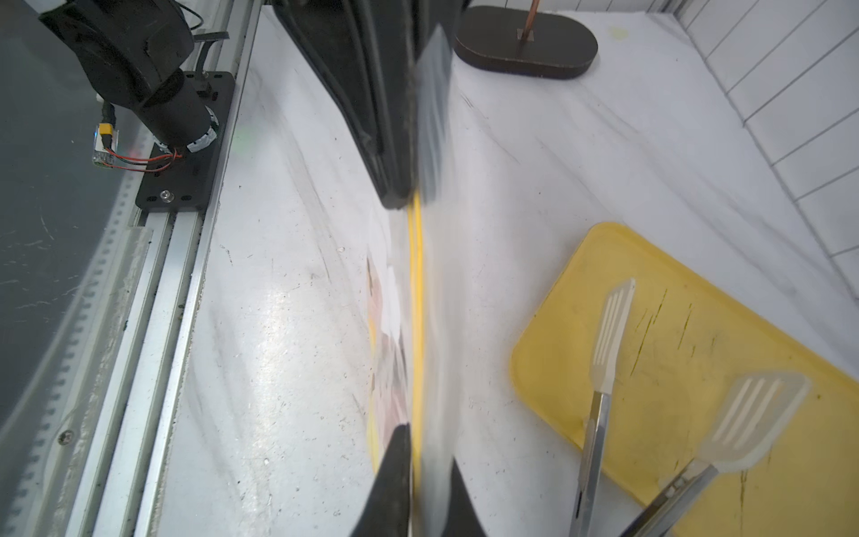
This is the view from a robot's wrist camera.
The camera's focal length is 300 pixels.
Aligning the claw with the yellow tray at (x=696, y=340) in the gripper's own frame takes 28 cm to the right and 11 cm down.
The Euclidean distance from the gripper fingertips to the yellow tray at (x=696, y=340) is 35 cm.
